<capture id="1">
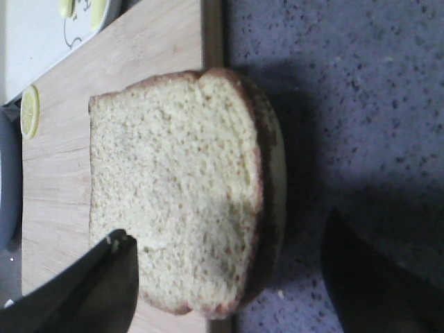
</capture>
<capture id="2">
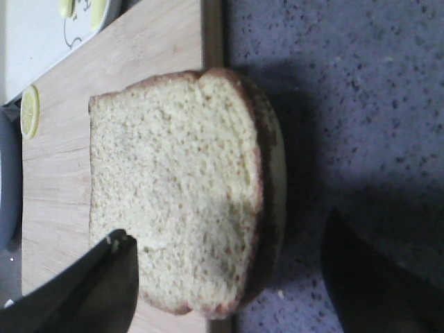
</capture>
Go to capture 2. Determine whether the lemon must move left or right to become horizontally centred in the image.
right

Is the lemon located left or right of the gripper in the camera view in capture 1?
left

